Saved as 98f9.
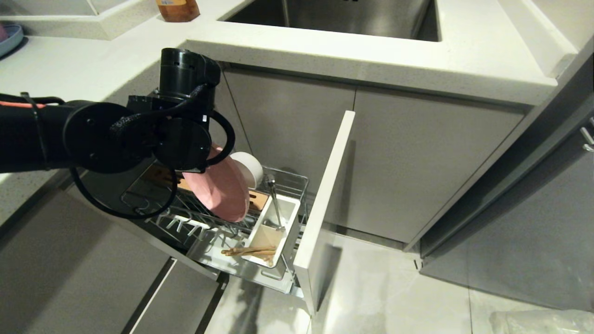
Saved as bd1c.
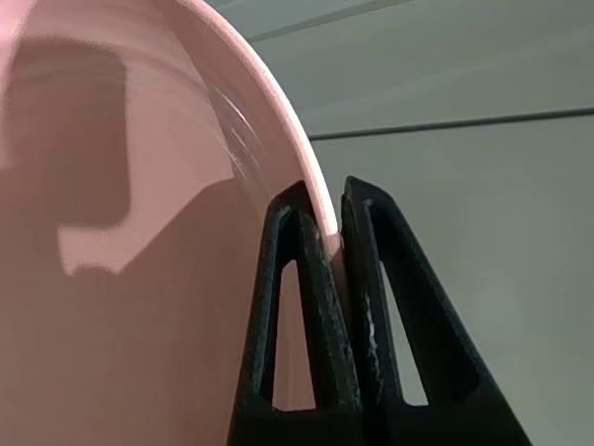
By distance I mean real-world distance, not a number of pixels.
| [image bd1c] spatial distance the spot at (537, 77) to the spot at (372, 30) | 10 centimeters |
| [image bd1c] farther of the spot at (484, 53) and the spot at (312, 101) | The spot at (312, 101) |
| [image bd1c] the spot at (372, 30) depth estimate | 36 centimeters |
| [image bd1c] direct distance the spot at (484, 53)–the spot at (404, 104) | 5 centimeters |
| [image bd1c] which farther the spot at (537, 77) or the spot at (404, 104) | The spot at (404, 104) |
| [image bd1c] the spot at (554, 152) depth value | 29 centimeters |
